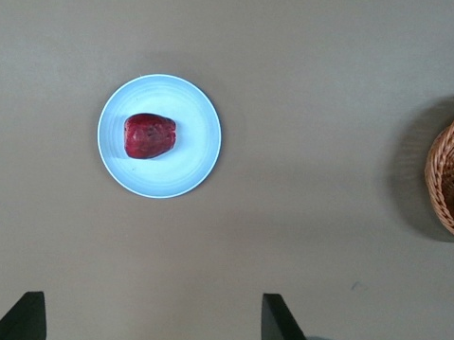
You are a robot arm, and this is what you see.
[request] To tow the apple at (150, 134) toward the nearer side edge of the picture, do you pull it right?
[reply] no
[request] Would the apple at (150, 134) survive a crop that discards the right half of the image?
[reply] yes
